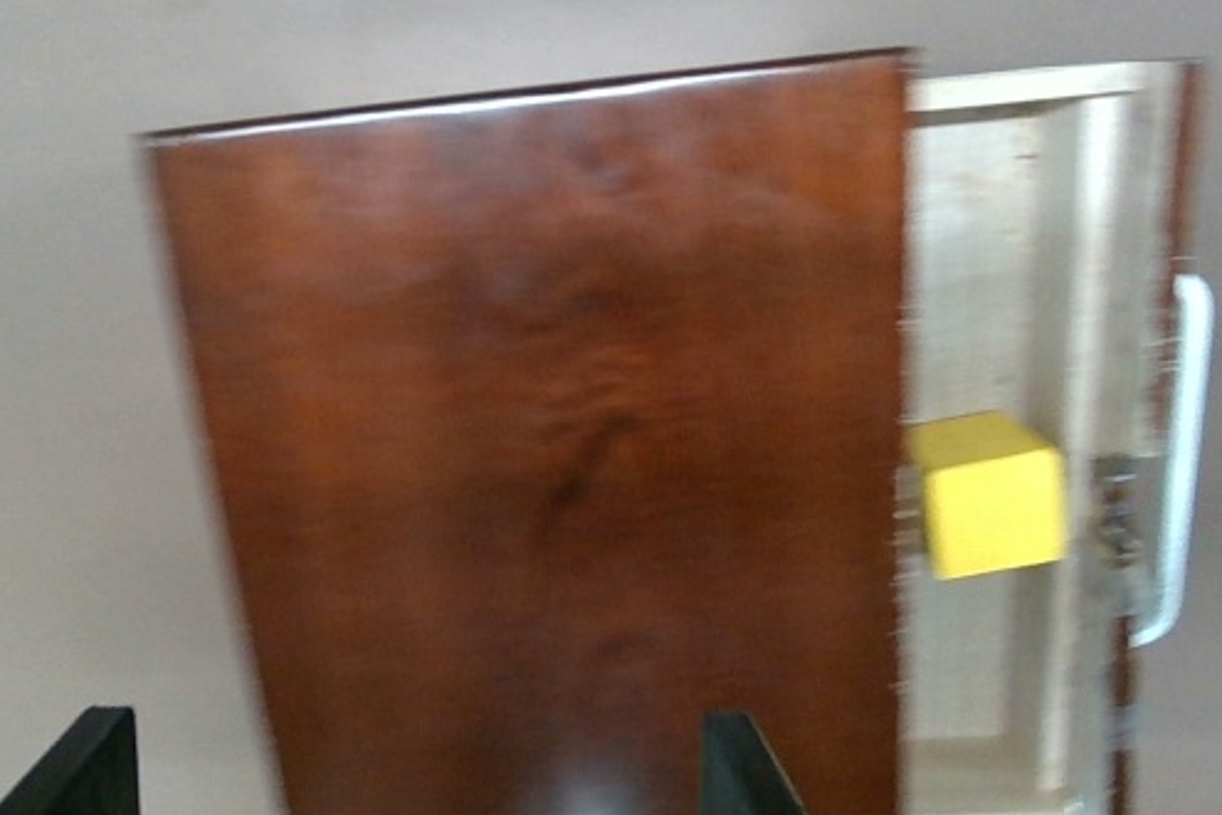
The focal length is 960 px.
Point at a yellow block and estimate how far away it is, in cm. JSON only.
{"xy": [993, 477], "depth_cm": 37.2}
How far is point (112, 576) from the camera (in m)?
0.626
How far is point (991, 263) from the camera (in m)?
0.397
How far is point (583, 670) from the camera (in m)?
0.370
